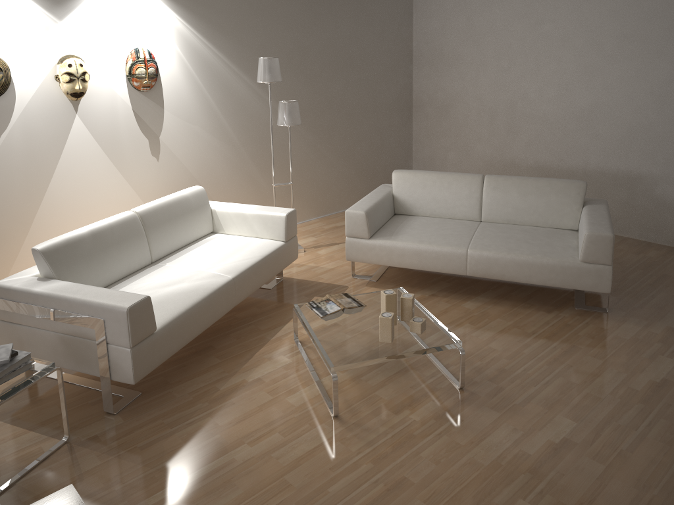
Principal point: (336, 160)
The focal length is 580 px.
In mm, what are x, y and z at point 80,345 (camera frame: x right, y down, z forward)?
(-1240, 896, 2788)

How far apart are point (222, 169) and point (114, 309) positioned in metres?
2.52

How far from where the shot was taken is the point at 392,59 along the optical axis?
6442 millimetres

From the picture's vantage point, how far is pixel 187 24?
471 cm

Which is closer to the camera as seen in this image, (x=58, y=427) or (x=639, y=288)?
(x=58, y=427)

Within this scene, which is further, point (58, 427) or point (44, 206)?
point (44, 206)

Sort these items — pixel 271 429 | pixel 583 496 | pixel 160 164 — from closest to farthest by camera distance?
pixel 583 496
pixel 271 429
pixel 160 164

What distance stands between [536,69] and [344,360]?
3.87 m

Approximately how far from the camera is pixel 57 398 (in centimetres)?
293

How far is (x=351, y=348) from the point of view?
288 cm

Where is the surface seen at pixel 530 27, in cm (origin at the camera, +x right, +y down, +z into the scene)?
(187, -129, 558)

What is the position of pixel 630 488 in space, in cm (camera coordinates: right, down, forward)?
(115, 129, 226)

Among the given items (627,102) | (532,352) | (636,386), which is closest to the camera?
(636,386)

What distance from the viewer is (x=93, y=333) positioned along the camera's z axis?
274 centimetres

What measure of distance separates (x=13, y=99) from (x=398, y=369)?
307 centimetres

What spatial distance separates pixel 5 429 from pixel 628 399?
2.99 meters

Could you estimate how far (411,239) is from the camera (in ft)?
13.3

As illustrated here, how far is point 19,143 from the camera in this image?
3.97 meters

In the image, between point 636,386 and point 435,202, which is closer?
point 636,386

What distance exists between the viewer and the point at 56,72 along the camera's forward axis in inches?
160

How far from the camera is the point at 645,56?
15.9 ft

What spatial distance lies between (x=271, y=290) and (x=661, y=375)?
2487mm

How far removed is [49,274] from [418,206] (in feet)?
8.77
